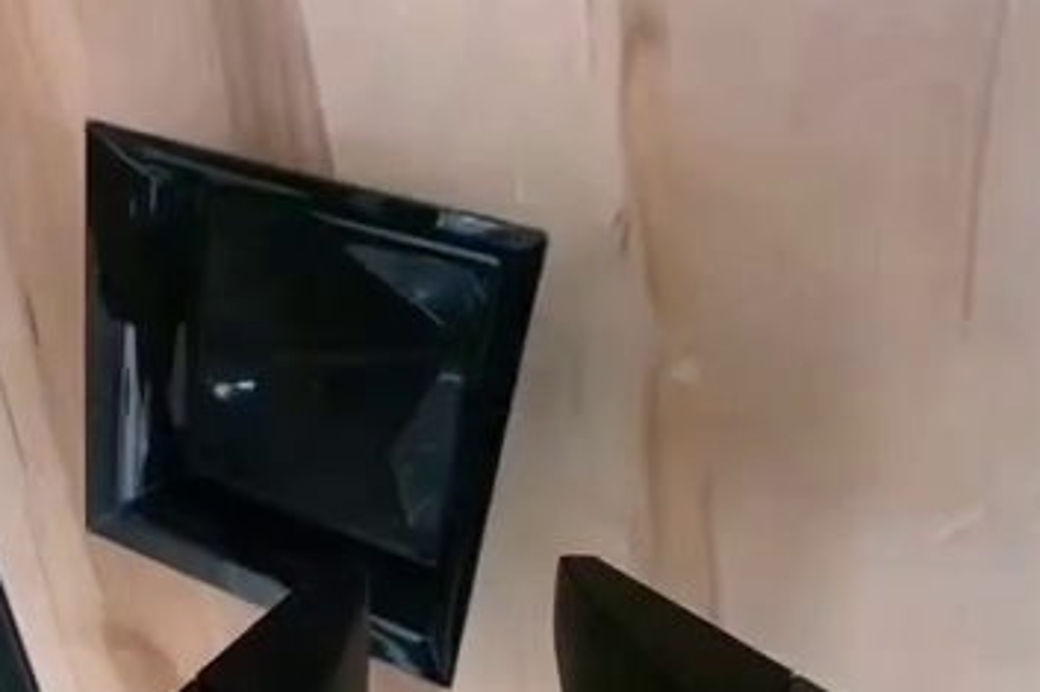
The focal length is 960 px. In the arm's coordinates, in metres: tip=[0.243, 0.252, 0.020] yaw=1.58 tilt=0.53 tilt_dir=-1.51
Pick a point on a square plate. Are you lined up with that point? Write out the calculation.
Square plate: pixel (304, 381)
Spot straight below the gripper: (557, 503)
Error right in the picture ~ -0.034 m
Error up in the picture ~ 0.014 m
Picture right, in the arm's axes = (cos(yaw), sin(yaw)) = (cos(1.58), sin(1.58)) = (-0.009, 1.000)
Picture up, in the arm's axes = (-sin(yaw), cos(yaw)) = (-1.000, -0.009)
Move = error right * picture right + error up * picture up = -0.034 * (-0.009, 1.000) + 0.014 * (-1.000, -0.009) = (-0.014, -0.034) m
Target = tip + move = (0.243, 0.252) + (-0.014, -0.034) = (0.229, 0.218) m
Length of the move = sqrt((-0.014)**2 + (-0.034)**2) = 0.037 m
Lined up (within 0.02 m)? 0.037 >= 0.02, so no
